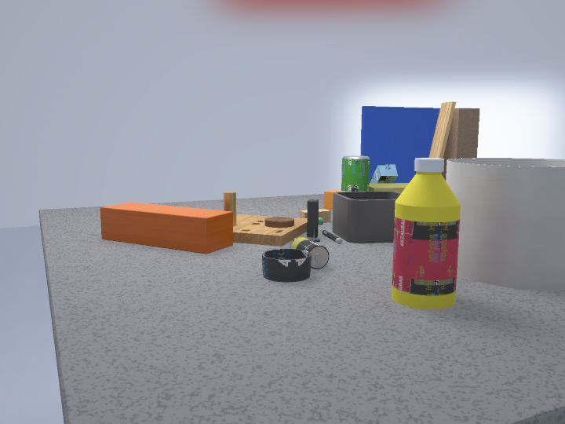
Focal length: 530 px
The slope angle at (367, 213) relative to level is 90°.
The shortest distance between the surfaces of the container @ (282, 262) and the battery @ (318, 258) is 0.005 meters.
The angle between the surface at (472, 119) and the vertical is 0°.
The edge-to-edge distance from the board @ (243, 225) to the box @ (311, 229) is 0.013 meters.
